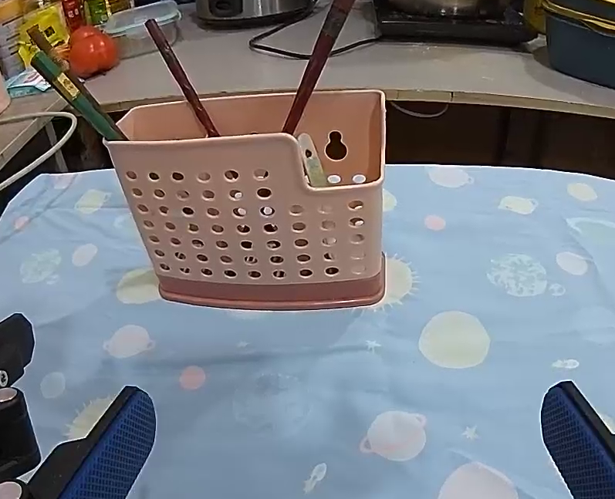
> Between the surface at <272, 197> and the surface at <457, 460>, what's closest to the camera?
The surface at <457, 460> is the nearer one.
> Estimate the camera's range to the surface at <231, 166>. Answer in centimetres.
I'd estimate 28.9 cm.
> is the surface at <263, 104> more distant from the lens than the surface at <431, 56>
no
